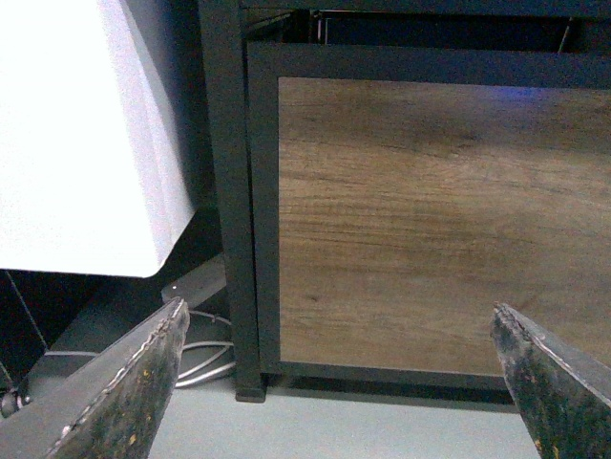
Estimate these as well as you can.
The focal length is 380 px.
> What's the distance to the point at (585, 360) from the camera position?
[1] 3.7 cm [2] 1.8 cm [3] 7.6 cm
3
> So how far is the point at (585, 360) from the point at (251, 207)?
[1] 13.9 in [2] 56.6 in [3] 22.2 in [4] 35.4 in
1
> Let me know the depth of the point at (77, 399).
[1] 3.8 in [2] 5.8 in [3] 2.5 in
3
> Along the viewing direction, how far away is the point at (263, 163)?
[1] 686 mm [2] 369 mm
2
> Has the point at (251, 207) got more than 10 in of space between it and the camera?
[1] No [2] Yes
2
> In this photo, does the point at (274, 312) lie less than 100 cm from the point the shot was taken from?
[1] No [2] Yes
2
